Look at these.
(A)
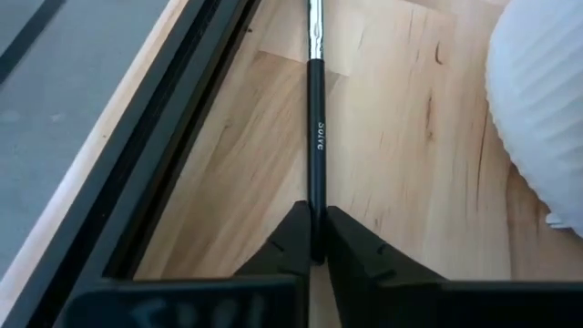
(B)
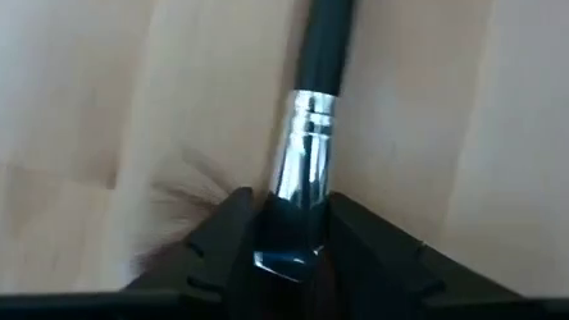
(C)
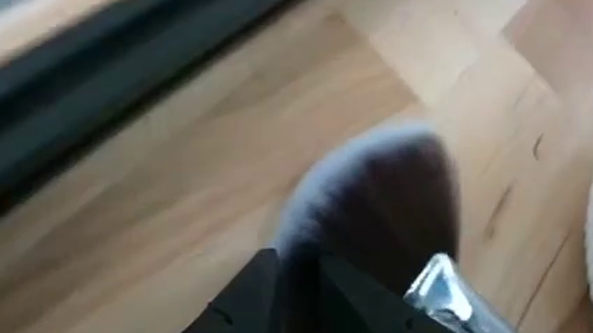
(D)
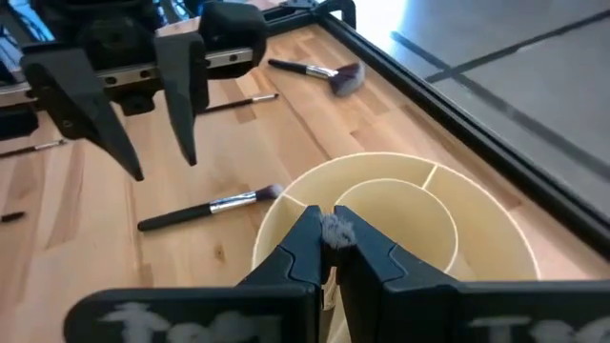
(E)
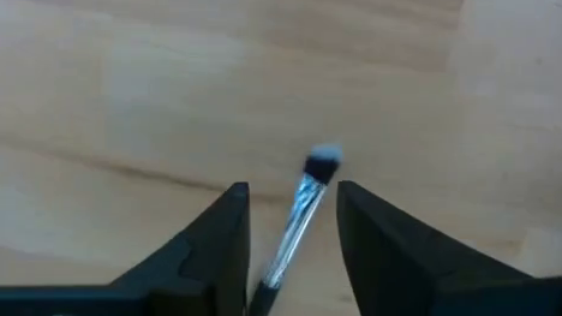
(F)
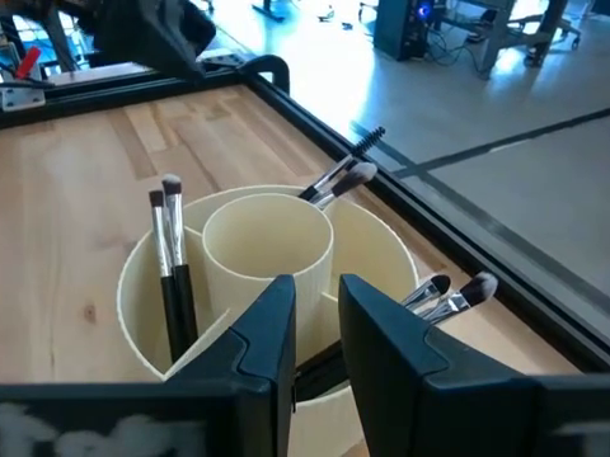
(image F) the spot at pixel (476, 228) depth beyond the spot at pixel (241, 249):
149.8 cm
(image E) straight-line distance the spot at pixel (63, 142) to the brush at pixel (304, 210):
9.0 cm
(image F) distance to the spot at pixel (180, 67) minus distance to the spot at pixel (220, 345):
24.2 cm
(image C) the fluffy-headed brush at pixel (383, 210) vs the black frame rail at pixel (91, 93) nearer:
The black frame rail
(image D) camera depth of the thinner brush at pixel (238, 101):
42.5 cm
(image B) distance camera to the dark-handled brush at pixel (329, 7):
8.4 cm
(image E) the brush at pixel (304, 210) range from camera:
14.4 cm
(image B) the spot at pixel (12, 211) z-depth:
9.1 cm
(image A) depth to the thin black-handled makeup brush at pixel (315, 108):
10.2 cm
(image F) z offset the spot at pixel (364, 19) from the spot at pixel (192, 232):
359.1 cm
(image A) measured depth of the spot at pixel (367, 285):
6.1 cm
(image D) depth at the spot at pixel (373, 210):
17.7 cm
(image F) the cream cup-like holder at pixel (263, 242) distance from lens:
22.4 cm
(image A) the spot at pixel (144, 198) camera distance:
8.9 cm
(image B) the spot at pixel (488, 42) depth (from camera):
9.3 cm
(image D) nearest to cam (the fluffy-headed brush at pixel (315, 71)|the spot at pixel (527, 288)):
The spot at pixel (527, 288)
